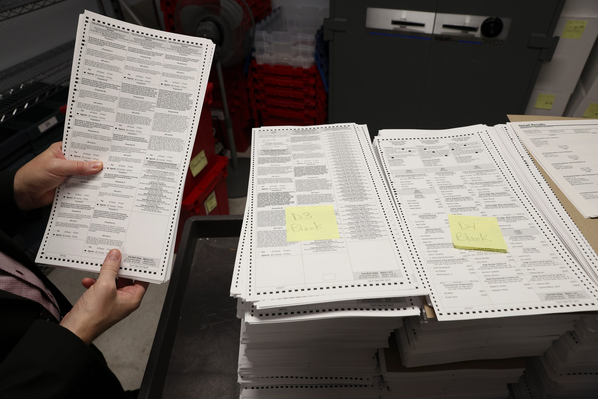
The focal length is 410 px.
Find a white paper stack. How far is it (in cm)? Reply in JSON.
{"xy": [479, 338], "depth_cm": 51.6}
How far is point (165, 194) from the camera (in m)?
0.569
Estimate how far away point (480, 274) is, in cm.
48.8
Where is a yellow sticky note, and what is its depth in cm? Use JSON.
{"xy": [476, 233], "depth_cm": 52.2}
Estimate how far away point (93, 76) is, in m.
0.583
